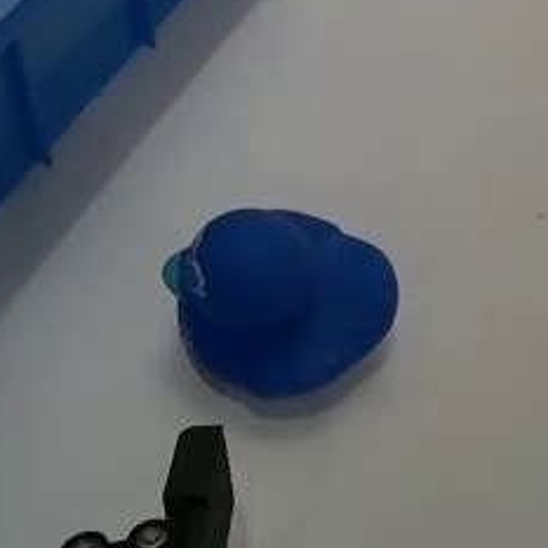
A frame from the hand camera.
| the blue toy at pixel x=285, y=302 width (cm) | 5 |
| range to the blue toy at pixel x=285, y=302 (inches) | 8 |
